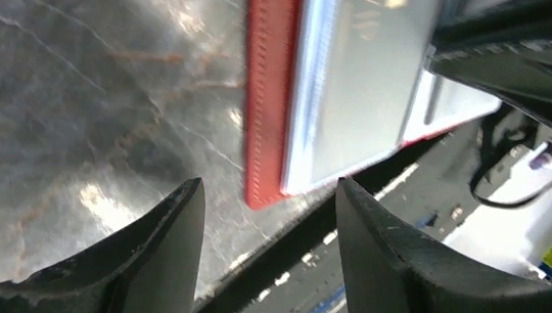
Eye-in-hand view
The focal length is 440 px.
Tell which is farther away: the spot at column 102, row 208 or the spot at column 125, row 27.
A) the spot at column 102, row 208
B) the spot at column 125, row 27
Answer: A)
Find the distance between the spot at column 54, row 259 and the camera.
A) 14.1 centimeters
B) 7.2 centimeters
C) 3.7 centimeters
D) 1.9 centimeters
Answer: A)
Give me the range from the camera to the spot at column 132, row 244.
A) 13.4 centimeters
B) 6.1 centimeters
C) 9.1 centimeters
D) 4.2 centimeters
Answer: C)
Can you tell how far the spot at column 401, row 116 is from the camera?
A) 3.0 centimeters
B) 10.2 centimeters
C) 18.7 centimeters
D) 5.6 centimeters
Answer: C)
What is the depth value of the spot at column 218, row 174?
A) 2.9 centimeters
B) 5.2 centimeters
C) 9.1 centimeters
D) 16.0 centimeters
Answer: D)
